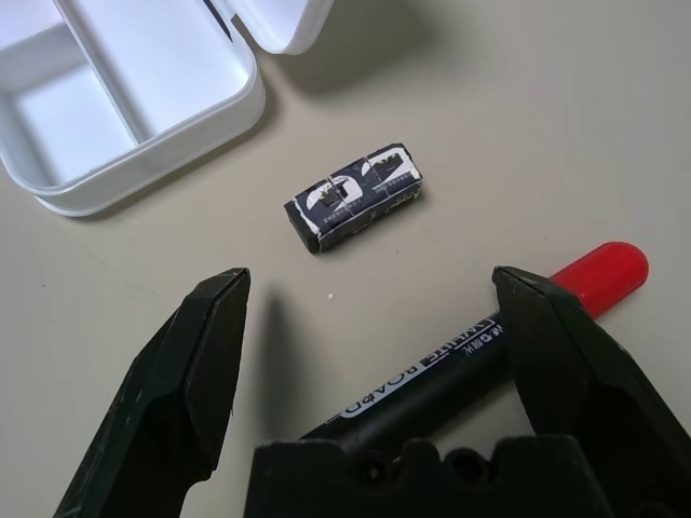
**How far away from the viewer does point x=573, y=250 sit (centimeters)?**
About 13.7 cm

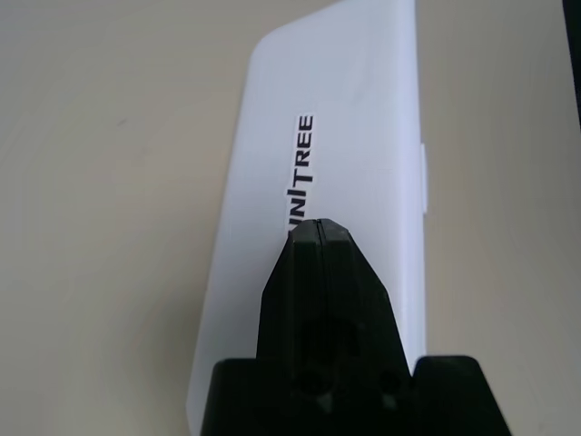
**How far away from the viewer does point x=98, y=73 sit (centimeters)?**
About 21.5 cm

